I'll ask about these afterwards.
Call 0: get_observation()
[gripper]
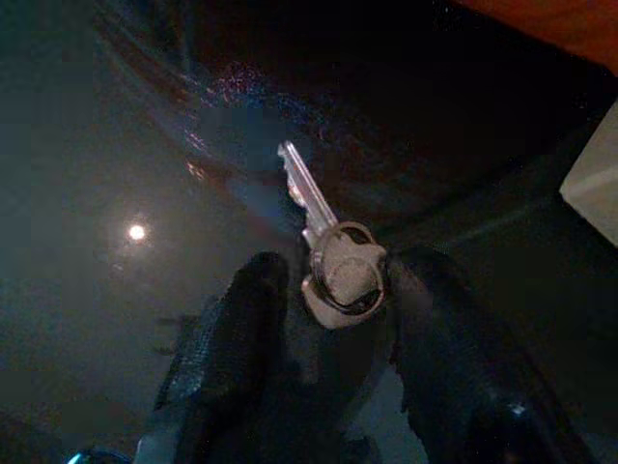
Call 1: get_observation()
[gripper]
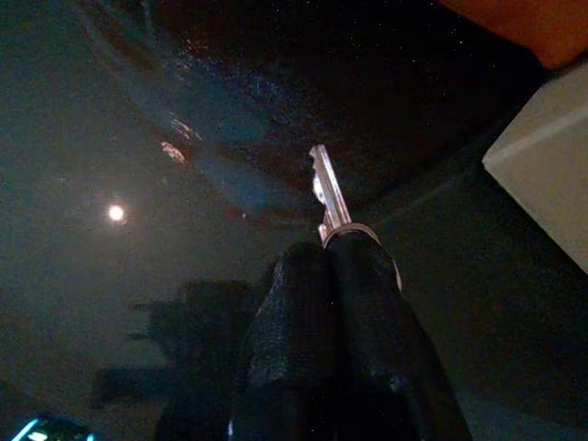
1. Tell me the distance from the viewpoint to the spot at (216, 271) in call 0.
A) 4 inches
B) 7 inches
A
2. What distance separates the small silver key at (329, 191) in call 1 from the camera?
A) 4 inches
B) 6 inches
B
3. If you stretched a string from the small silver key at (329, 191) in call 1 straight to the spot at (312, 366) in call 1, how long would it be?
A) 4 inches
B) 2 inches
A
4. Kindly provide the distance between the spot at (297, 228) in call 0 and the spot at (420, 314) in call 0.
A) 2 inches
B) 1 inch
A
